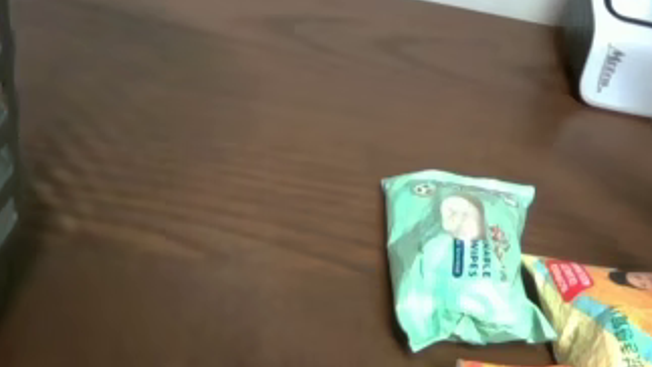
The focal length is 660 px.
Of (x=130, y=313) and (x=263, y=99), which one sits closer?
(x=130, y=313)

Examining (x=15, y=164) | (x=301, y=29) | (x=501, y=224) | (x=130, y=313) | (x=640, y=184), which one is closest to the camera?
(x=15, y=164)

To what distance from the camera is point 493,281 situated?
0.286 metres

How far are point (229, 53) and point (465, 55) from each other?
0.600 ft

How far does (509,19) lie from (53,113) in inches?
15.28

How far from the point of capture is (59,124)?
0.378 m

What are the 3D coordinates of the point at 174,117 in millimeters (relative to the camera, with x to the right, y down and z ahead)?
(-84, -36, 397)

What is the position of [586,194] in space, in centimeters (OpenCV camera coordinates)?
(16.5, 0.6, 39.8)

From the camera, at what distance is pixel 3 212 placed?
0.255 metres

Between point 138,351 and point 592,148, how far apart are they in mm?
326

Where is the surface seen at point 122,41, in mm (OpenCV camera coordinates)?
(-127, -89, 453)

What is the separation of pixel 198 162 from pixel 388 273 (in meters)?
0.122

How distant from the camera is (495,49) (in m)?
0.536

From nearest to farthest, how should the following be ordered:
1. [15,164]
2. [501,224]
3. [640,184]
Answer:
[15,164] → [501,224] → [640,184]

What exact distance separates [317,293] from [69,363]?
105 mm

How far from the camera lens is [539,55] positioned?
543mm

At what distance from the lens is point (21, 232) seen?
313 mm

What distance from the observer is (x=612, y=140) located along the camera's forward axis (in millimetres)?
454

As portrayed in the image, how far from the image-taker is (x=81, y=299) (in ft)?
0.945

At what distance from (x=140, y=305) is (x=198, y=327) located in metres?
0.027

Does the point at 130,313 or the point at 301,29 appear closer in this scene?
the point at 130,313

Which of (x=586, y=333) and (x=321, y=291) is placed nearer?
(x=586, y=333)

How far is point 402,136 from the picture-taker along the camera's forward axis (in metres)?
0.418
